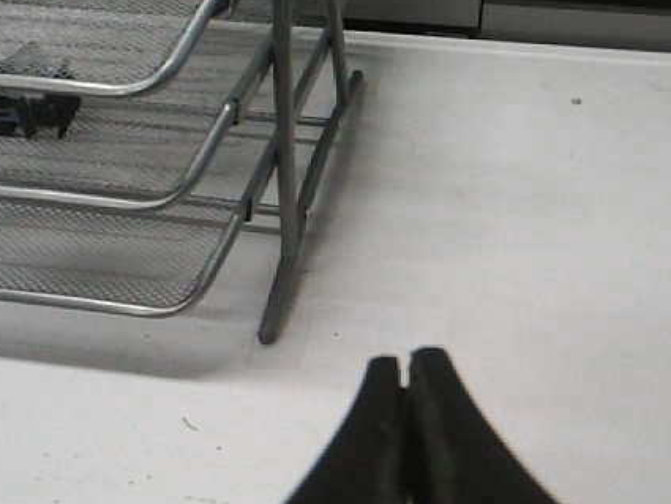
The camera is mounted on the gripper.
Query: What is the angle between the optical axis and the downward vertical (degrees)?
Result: ~47 degrees
